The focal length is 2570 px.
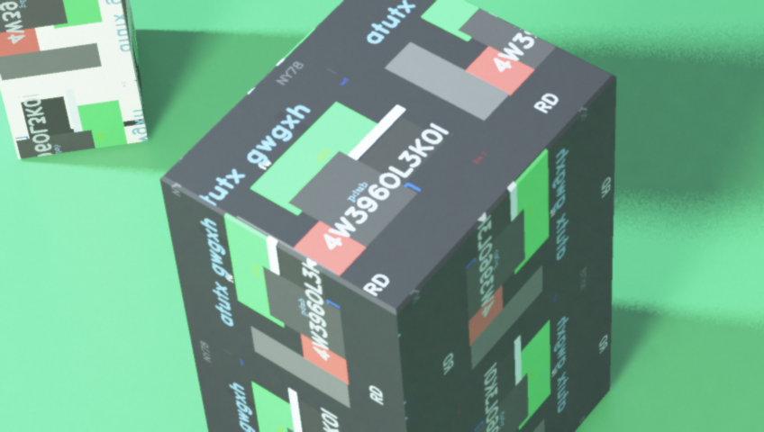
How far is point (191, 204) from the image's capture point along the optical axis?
1.855 ft

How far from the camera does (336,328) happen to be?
22.09 inches

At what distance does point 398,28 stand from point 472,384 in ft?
0.28

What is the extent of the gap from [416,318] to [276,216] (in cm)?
3.8

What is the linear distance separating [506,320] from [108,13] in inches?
6.53

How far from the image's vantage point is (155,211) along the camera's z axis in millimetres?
721

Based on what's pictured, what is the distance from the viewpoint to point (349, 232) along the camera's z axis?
55.3 cm

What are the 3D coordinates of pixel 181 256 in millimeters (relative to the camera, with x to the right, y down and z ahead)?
(-46, 9, 586)

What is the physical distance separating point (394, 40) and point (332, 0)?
0.18 metres

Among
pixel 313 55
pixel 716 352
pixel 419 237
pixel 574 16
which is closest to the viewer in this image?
pixel 419 237

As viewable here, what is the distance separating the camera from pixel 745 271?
27.40 inches

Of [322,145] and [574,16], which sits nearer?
[322,145]

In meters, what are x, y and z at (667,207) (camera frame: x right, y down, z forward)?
(0.079, -0.002, 0.712)

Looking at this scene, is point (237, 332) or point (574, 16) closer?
point (237, 332)

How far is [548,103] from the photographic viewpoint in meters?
0.57

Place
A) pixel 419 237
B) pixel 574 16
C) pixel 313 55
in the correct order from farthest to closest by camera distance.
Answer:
pixel 574 16, pixel 313 55, pixel 419 237

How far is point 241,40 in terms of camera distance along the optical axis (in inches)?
29.96

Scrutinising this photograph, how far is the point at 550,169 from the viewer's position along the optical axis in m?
0.57

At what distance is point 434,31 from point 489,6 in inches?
6.96

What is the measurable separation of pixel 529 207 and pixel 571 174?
17 millimetres

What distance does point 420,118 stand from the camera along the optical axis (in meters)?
0.57

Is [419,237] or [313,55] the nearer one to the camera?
[419,237]

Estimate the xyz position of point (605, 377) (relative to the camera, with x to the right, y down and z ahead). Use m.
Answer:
(0.058, 0.042, 0.666)
